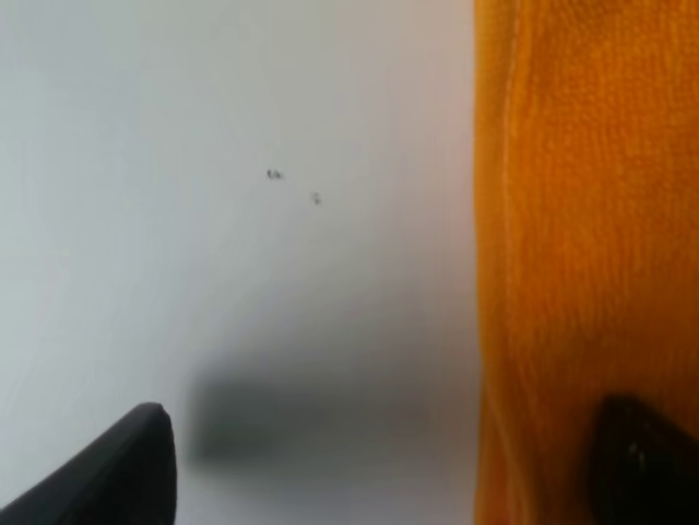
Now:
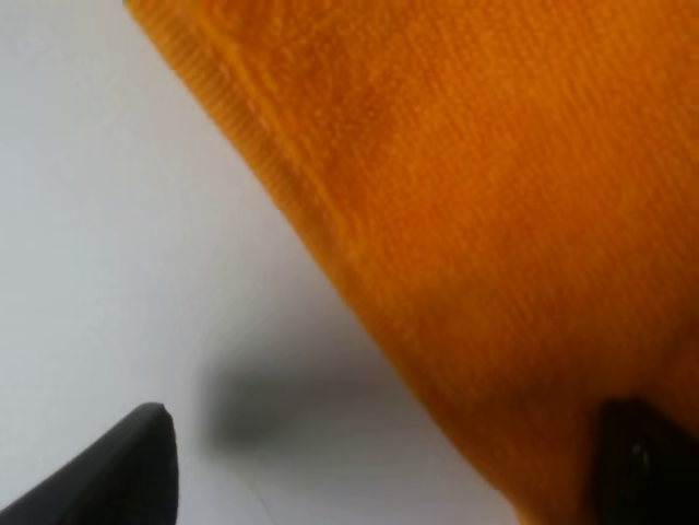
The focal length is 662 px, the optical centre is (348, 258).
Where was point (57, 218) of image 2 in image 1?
[17, 242]
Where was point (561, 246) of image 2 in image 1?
[510, 304]
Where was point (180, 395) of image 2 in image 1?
hidden
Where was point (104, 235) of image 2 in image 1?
[64, 262]
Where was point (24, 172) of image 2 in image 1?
out of view
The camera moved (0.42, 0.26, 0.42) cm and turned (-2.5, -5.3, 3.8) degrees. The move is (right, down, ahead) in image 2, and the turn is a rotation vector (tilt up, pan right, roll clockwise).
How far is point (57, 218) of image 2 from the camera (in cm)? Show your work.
In image 1: (17, 242)
Lens distortion: small
With the camera's turn undone = (17, 242) rotated by (2.5, 5.3, -3.8) degrees = (89, 233)
Disparity in x = 89 - 57 = 32 px
Pixels from centre = 89 - 348 = -259 px
Depth = (focal length * move right - pixels from centre * move ahead) / disparity = (662 * 0.42 - (-259) * 0.42) / 32 = (278.04 - (-108.78)) / 32 = 386.82 / 32 = 12.1 cm
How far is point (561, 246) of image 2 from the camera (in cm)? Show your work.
In image 1: (510, 304)
Lens distortion: small
With the camera's turn undone = (510, 304) rotated by (2.5, 5.3, -3.8) degrees = (578, 263)
Disparity in x = 578 - 561 = 17 px
Pixels from centre = 578 - 348 = 230 px
Depth = (focal length * move right - pixels from centre * move ahead) / disparity = (662 * 0.42 - 230 * 0.42) / 17 = (278.04 - 96.6) / 17 = 181.44 / 17 = 10.7 cm
